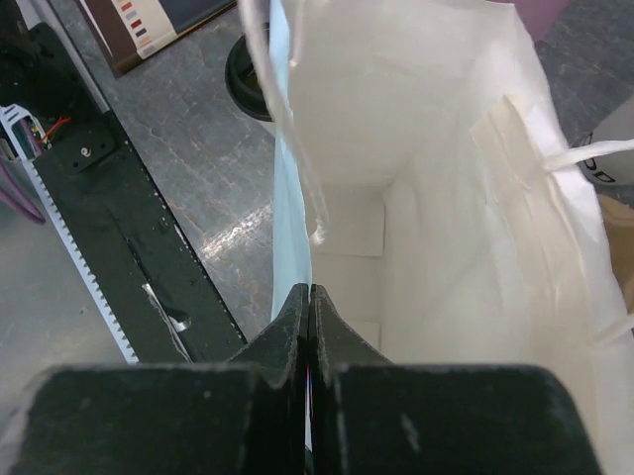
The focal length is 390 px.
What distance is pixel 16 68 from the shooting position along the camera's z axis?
1.191ft

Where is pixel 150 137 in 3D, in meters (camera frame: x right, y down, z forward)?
(-0.198, -0.121, 0.461)

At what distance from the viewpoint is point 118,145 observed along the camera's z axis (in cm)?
46.2

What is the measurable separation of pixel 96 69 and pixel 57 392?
55.9cm

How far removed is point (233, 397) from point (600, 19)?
0.551 meters

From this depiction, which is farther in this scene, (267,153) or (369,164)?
(267,153)

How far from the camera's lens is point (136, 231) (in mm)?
448

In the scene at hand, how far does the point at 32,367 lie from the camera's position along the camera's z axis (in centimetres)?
44.8

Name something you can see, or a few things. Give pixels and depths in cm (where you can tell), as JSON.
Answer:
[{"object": "coffee", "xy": [247, 68], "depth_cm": 32.5}, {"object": "bag", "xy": [445, 199]}]

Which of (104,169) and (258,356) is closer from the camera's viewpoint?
(258,356)

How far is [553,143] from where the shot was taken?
0.163 m

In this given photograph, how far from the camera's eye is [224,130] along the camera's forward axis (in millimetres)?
451

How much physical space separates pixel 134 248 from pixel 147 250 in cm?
1.6

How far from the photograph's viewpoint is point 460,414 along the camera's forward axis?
3.2 cm

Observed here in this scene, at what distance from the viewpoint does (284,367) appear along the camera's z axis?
73mm

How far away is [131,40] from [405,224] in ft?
1.345

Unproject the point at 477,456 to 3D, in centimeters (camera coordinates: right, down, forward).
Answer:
(1.3, 1.7, 3.0)

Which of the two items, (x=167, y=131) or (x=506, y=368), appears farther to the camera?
(x=167, y=131)
